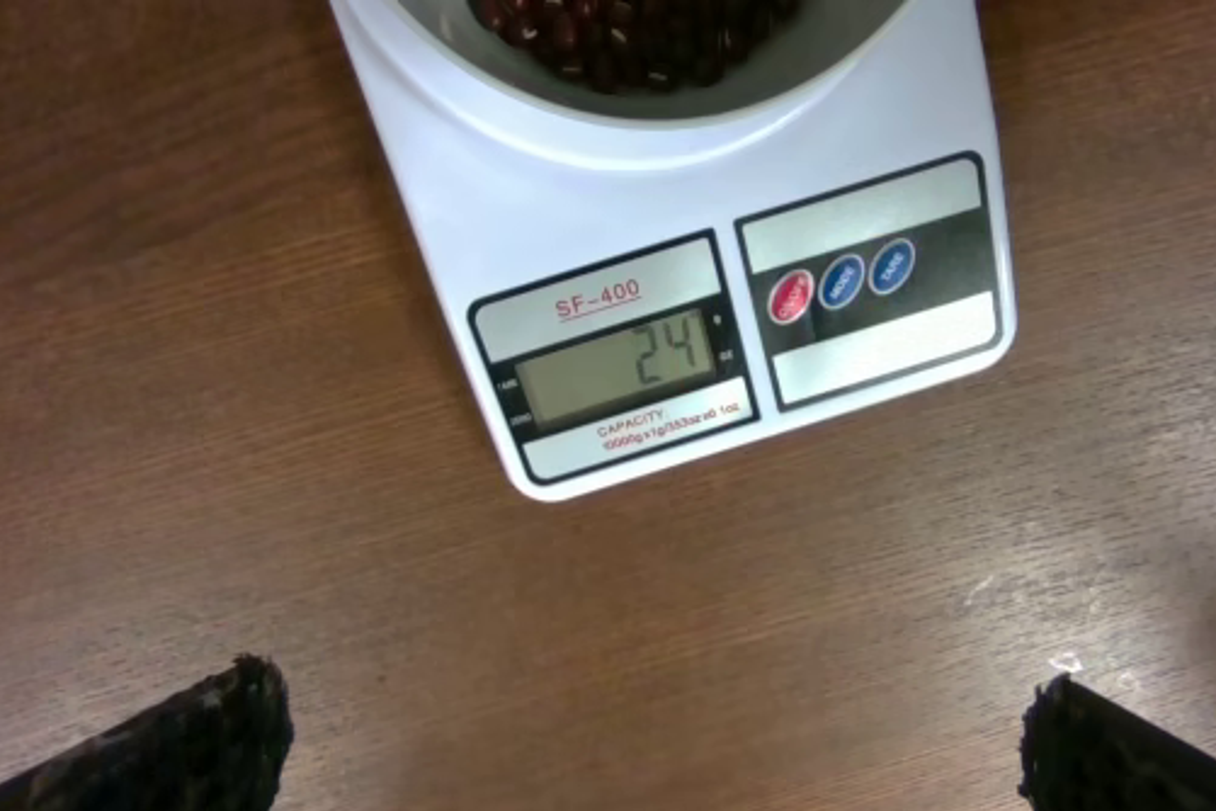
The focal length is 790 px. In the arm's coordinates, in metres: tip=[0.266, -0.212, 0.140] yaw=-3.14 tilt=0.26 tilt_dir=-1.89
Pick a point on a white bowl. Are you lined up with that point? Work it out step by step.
White bowl: pixel (603, 132)
Going straight down, the gripper lands at: (628, 458)
Gap right in the picture ≈ -0.007 m
Gap up in the picture ≈ 0.085 m
Picture right, in the arm's axes = (cos(yaw), sin(yaw)) = (cos(-3.14), sin(-3.14)) = (-1.000, -0.002)
Picture up, in the arm's axes = (-sin(yaw), cos(yaw)) = (0.002, -1.000)
Move = gap right × picture right + gap up × picture up = -0.007 × (-1.000, -0.002) + 0.085 × (0.002, -1.000) = (0.007, -0.085) m
New position = tip + move = (0.266, -0.212) + (0.007, -0.085) = (0.273, -0.297) m
Distance to move = √(0.007² + (-0.085)²) = 0.085 m
Lined up (within 0.02 m)? 0.085 ≥ 0.02, so no
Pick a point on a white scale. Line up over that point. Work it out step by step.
White scale: pixel (700, 302)
Going straight down, the gripper lands at: (628, 458)
Gap right in the picture ≈ 0.019 m
Gap up in the picture ≈ 0.045 m
Picture right, in the arm's axes = (cos(yaw), sin(yaw)) = (cos(-3.14), sin(-3.14)) = (-1.000, -0.002)
Picture up, in the arm's axes = (-sin(yaw), cos(yaw)) = (0.002, -1.000)
Move = gap right × picture right + gap up × picture up = 0.019 × (-1.000, -0.002) + 0.045 × (0.002, -1.000) = (-0.019, -0.045) m
New position = tip + move = (0.266, -0.212) + (-0.019, -0.045) = (0.247, -0.257) m
Distance to move = √((-0.019)² + (-0.045)²) = 0.049 m
Lined up before the move (within 0.02 m)? 0.049 ≥ 0.02, so no
